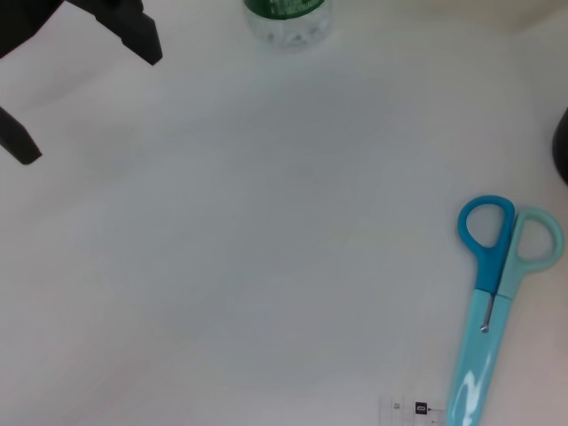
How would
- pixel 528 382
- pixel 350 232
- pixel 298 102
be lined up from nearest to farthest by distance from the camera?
1. pixel 528 382
2. pixel 350 232
3. pixel 298 102

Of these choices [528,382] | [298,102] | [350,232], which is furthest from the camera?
[298,102]

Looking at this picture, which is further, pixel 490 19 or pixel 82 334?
pixel 490 19

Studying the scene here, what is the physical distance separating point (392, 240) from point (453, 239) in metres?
0.032

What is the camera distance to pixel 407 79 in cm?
34.3

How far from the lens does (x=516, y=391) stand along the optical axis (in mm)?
251

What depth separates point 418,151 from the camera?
1.042 ft

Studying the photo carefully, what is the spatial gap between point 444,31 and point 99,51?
0.238m

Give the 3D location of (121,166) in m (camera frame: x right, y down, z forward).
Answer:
(-0.105, -0.030, 0.336)

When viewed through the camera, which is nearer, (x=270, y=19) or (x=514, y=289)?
(x=514, y=289)

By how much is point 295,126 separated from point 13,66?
0.212m

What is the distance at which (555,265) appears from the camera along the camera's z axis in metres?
0.277

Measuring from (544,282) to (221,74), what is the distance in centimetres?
23.3

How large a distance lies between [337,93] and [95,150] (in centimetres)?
15.8

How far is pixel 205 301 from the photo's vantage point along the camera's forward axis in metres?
0.289

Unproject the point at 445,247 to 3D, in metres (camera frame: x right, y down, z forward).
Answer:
(0.083, 0.018, 0.288)

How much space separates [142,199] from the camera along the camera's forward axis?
323 millimetres

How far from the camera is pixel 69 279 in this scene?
304 mm

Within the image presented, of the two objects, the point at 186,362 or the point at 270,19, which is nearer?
the point at 186,362

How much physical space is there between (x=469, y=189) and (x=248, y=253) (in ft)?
0.422

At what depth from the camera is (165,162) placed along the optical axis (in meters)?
0.333

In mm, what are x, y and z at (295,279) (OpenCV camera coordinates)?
(3, 35, 289)

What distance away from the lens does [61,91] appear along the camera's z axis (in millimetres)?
370
